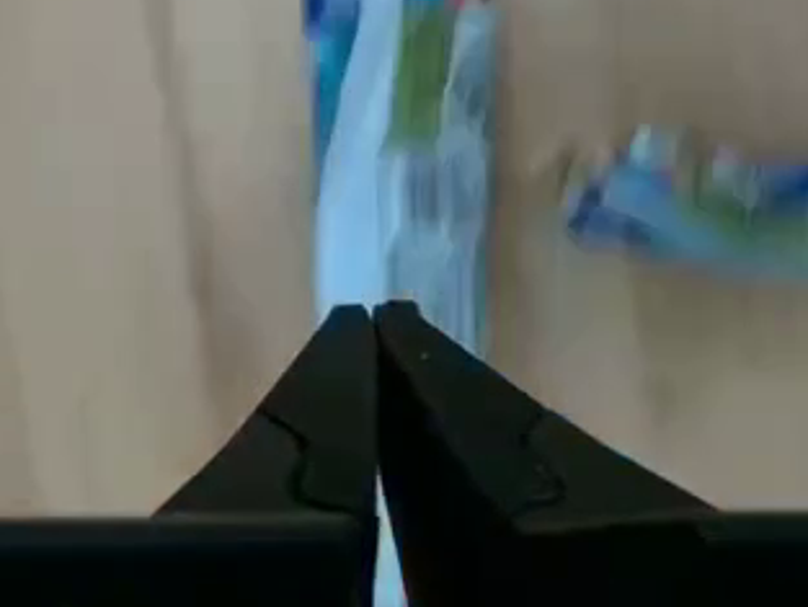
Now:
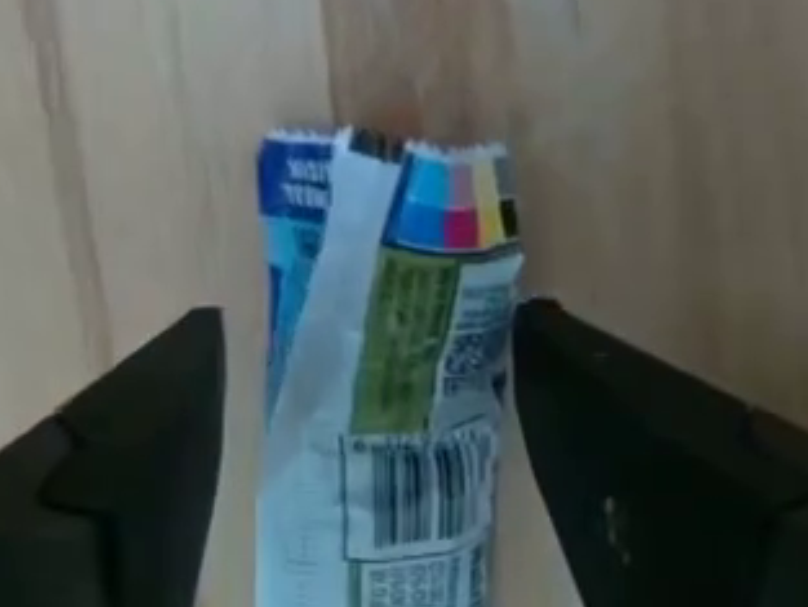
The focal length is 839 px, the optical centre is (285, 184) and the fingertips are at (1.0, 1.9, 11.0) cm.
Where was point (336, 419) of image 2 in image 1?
[377, 144]
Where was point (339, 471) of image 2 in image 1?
[380, 185]
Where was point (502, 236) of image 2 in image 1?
[479, 4]
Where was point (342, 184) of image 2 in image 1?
out of view
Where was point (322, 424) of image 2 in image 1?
[365, 150]
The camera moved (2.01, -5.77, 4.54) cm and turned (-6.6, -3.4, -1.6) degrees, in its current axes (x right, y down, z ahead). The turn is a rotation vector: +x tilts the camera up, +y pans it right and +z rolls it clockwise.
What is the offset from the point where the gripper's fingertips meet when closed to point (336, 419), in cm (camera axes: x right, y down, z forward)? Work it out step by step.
Same point in image 1: (377, 144)
Lens distortion: small
With the camera's turn undone = (377, 144) rotated by (6.6, 3.4, 1.6) degrees = (432, 49)
Parallax in y = 49 - 419 = -370 px
Pixels from centre = 49 - 184 = -135 px
Depth = (focal length * move down - pixels from centre * move ahead) / parallax = (839 * (-5.77) - (-135) * 4.54) / (-370) = (-4841.03 - (-612.9)) / (-370) = -4228.13 / (-370) = 11.4 cm
Right of the camera = (x - centre x) * depth / focal length = (336 - 285) * 11.4 / 839 = 0.7 cm
Down from the camera = (y - centre y) * depth / focal length = (419 - 184) * 11.4 / 839 = 3.2 cm
From the fingertips = (right, down, depth) - fingertips = (0.7, 3.2, 11.4) - (1.0, 1.9, 11.0) = (-0.3, 1.3, 0.4) cm
Would the fingertips close on that exact spot? maybe
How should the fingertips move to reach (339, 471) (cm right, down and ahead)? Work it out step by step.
Same point in image 1: (380, 185)
Lens distortion: small
With the camera's turn undone = (380, 185) rotated by (6.6, 3.4, 1.6) degrees = (433, 91)
Parallax in y = 91 - 471 = -380 px
Pixels from centre = 91 - 184 = -93 px
Depth = (focal length * move down - pixels from centre * move ahead) / parallax = (839 * (-5.77) - (-93) * 4.54) / (-380) = (-4841.03 - (-422.22)) / (-380) = -4418.81 / (-380) = 11.6 cm
Right of the camera = (x - centre x) * depth / focal length = (339 - 285) * 11.6 / 839 = 0.7 cm
Down from the camera = (y - centre y) * depth / focal length = (471 - 184) * 11.6 / 839 = 4.0 cm
From the fingertips = (right, down, depth) - fingertips = (0.7, 4.0, 11.6) - (1.0, 1.9, 11.0) = (-0.3, 2.1, 0.6) cm
Would the fingertips close on that exact spot? no
